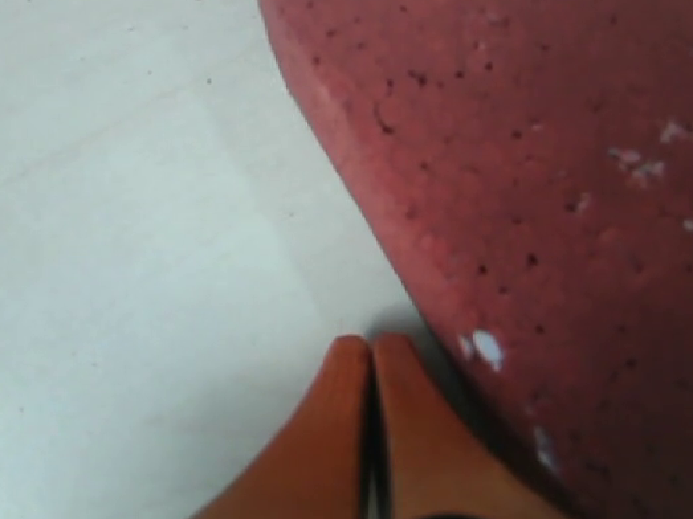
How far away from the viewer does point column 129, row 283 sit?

13.1 centimetres.

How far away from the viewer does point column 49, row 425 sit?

12.7 centimetres.

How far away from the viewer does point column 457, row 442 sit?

8.2 centimetres.

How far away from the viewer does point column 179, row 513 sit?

12.4 centimetres.

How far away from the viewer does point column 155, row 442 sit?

12.7 centimetres.

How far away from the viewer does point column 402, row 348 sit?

11.0 centimetres.

